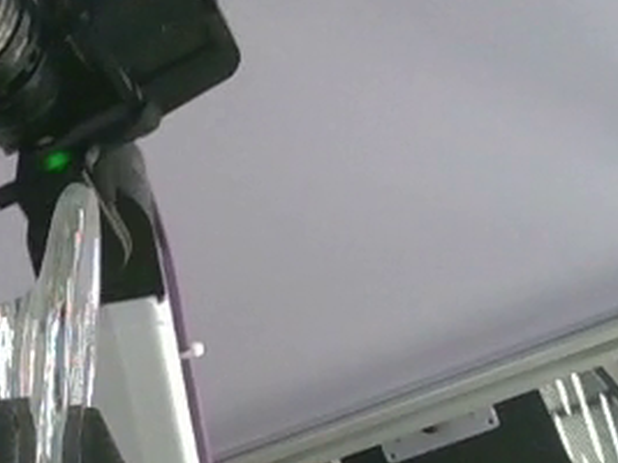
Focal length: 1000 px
Question: Find the depth of the surface at <480, 346>.
Answer: 0.91 m

Question: Under 2 m from the camera, the surface at <246, 380>?
Answer: yes

Question: Of the surface at <443, 79> and the surface at <82, 123>, which one is farther from the camera?
Answer: the surface at <443, 79>

Question: What depth would a depth sensor at the camera report for the surface at <299, 281>?
Answer: 0.87 m

